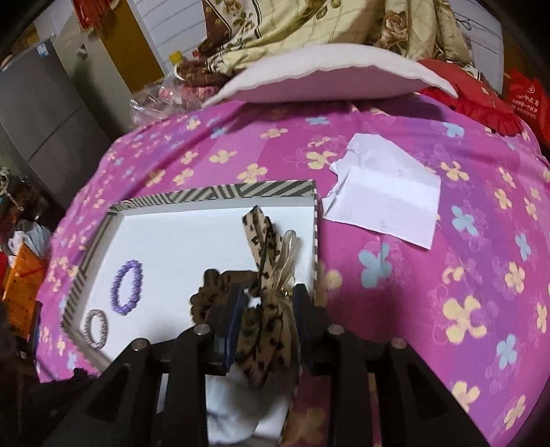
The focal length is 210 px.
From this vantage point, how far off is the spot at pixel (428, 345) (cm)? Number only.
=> 10.9
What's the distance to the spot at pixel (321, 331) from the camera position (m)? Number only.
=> 0.079
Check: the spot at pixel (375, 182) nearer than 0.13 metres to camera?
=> no
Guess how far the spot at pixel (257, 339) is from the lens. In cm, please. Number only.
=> 12.4
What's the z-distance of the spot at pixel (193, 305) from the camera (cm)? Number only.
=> 17.3
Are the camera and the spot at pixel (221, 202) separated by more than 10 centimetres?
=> yes
